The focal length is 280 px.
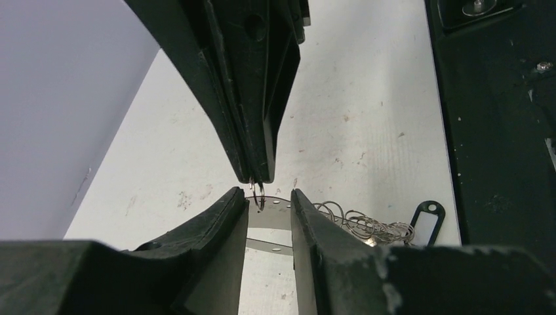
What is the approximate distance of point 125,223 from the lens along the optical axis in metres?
0.483

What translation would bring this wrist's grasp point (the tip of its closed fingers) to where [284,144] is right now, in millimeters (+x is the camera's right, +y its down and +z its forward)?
(15, -38, 222)

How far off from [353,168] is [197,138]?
0.970ft

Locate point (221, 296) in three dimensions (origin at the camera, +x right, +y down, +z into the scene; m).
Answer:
(-0.018, 0.043, 0.090)

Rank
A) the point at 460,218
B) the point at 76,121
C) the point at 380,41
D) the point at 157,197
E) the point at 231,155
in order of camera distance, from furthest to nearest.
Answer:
the point at 76,121 → the point at 157,197 → the point at 380,41 → the point at 460,218 → the point at 231,155

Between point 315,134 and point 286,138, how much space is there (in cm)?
4.3

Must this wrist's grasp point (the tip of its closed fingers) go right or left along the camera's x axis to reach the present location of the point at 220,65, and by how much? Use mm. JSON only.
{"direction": "left", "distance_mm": 18}

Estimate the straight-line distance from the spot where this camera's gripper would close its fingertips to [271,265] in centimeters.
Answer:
17.3

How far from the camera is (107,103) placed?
73.8 centimetres

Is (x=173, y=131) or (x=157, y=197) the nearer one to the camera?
(x=157, y=197)

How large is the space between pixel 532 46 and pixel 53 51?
2.797ft

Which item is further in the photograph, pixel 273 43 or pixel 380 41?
pixel 380 41

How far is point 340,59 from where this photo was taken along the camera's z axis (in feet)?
1.289

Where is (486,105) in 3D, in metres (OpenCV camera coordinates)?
(0.192, -0.051, 0.256)

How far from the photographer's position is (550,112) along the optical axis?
0.225m

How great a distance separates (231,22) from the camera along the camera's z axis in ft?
0.338

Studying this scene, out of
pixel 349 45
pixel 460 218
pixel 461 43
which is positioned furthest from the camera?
pixel 349 45

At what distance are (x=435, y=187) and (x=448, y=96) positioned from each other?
99 millimetres

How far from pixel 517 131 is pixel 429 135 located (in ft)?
0.215

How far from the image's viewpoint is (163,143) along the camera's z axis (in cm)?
55.0

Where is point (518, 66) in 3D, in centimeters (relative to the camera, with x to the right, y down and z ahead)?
(22.1, -8.6, 25.6)

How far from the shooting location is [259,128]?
0.130 metres

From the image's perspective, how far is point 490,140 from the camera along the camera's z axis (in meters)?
0.240

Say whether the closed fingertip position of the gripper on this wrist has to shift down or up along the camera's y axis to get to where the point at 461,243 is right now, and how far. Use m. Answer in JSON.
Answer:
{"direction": "down", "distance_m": 0.047}

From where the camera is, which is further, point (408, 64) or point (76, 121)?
point (76, 121)

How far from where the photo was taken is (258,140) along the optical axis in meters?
0.133

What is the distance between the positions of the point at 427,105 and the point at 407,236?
138mm
